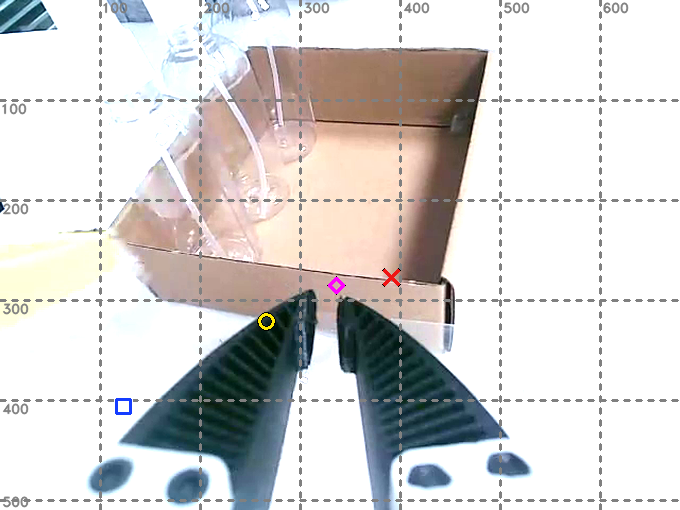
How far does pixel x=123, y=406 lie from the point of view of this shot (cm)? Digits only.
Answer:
22.6
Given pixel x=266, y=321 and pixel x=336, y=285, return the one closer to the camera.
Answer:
pixel x=266, y=321
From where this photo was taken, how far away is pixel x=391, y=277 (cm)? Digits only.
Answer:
26.0
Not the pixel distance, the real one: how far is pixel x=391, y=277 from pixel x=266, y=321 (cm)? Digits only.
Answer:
14.5
